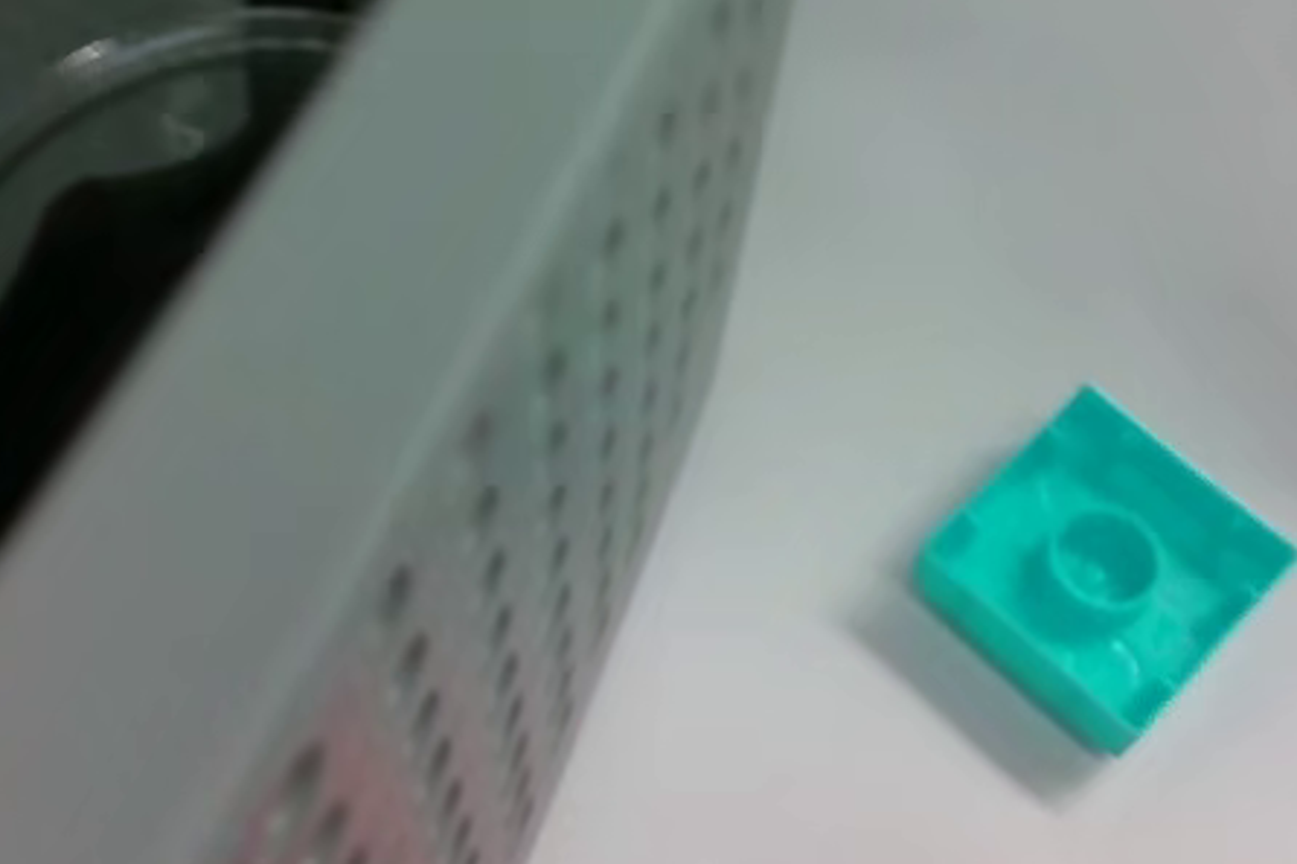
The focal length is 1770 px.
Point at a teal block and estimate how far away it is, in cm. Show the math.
Pixel: (1103, 565)
Edges: (1004, 671), (1187, 467)
Size in pixels = sqrt((1187 - 1004)^2 + (671 - 467)^2) = 274 px
Actual size: about 3.3 cm
Distance = focal length * actual size / size in pixels = 1770 * 3.3 / 274 = 21.3 cm
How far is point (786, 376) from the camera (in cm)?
23.2
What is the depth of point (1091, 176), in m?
0.25
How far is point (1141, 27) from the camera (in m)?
0.26
